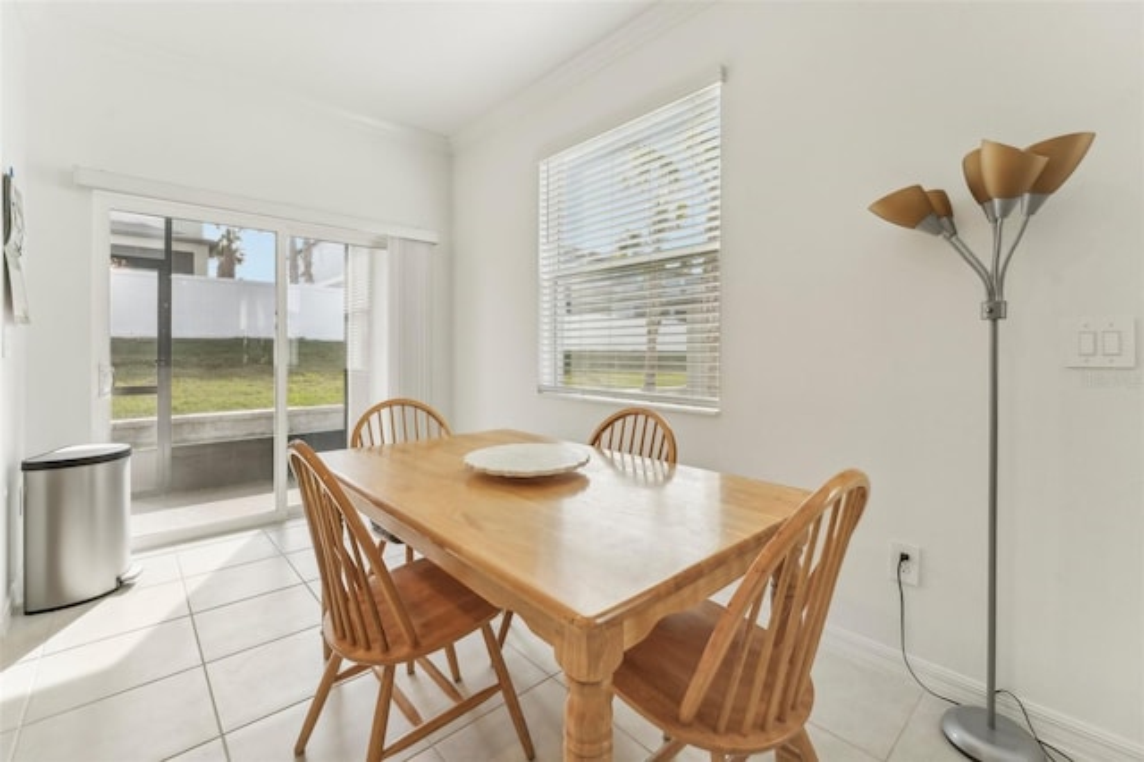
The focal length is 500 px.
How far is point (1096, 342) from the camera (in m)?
1.39
